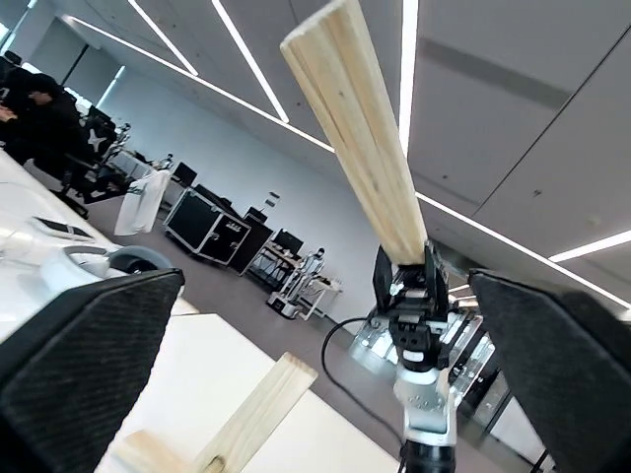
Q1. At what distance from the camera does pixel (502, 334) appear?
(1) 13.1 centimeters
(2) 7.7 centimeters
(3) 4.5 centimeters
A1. (2) 7.7 centimeters

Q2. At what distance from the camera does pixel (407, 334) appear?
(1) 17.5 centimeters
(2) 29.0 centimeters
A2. (2) 29.0 centimeters

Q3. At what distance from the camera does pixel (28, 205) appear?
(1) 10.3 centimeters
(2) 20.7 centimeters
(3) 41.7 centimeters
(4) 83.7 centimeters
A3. (4) 83.7 centimeters

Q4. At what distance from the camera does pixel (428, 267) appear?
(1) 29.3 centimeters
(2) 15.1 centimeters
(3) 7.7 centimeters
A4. (1) 29.3 centimeters

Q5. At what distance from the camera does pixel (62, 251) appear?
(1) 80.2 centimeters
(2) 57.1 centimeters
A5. (2) 57.1 centimeters

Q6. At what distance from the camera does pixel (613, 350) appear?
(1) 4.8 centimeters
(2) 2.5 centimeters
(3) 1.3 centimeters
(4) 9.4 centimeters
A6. (1) 4.8 centimeters

